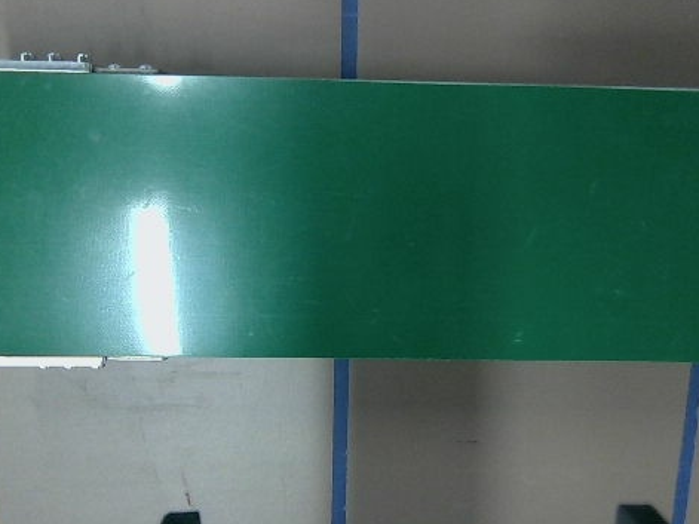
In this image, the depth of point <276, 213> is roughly 0.371 m.
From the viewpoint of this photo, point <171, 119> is 0.361 m away.
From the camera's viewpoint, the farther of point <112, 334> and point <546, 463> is point <546, 463>.
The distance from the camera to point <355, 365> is 0.455 m.
